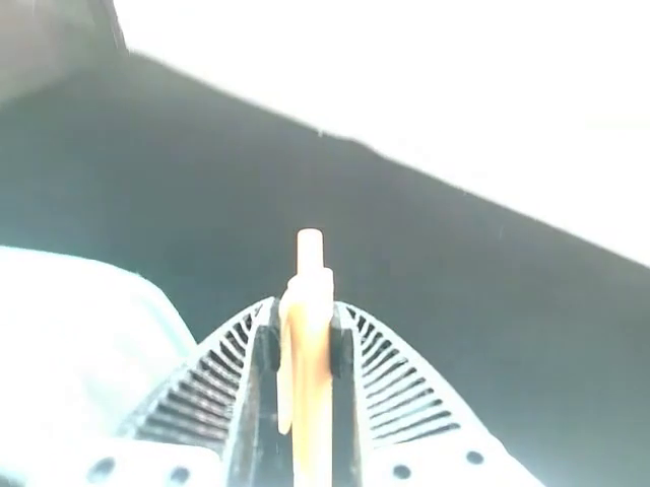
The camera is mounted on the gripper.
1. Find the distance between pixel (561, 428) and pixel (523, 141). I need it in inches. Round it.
Around 9 inches.
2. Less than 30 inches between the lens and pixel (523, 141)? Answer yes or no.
Yes.
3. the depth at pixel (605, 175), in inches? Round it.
Around 15 inches.
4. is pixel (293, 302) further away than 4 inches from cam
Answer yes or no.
Yes.
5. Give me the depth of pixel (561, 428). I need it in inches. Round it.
Around 13 inches.
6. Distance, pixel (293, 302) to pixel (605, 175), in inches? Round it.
Around 14 inches.
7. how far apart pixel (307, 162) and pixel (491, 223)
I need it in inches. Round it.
Around 8 inches.
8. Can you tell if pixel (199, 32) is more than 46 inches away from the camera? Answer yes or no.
No.
